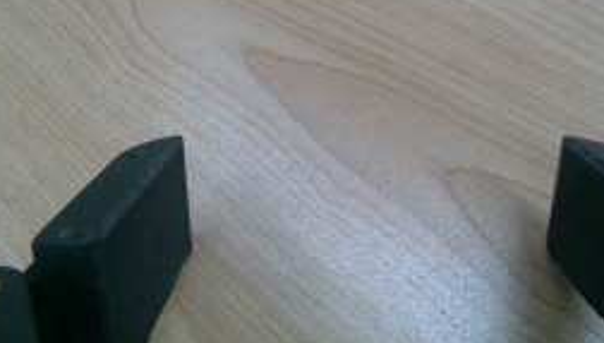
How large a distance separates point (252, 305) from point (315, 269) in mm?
13

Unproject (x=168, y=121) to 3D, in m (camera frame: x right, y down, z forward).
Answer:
(-0.030, -0.012, 0.119)

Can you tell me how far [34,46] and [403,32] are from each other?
93mm

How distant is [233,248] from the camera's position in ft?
0.343

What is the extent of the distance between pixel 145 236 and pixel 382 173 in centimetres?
5.3

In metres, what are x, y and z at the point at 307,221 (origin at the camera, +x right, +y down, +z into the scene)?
(0.001, 0.010, 0.106)

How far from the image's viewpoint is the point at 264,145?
11.5 cm

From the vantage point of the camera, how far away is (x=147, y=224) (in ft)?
0.253

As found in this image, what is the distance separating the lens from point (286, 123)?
0.386ft

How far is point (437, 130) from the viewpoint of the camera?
11.5 centimetres

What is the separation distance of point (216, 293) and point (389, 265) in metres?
0.033

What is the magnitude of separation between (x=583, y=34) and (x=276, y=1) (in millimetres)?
79

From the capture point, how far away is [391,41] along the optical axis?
128mm

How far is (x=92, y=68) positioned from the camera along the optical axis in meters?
0.127

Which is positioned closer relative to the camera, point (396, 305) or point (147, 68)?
point (396, 305)

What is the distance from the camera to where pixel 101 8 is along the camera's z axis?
0.137m

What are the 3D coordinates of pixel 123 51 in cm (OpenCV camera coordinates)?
(-4.4, -3.0, 13.0)

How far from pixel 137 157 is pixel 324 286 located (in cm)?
4.2

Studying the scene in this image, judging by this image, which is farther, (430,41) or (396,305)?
(430,41)

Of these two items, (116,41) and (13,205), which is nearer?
(13,205)

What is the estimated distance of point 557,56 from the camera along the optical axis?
0.407ft
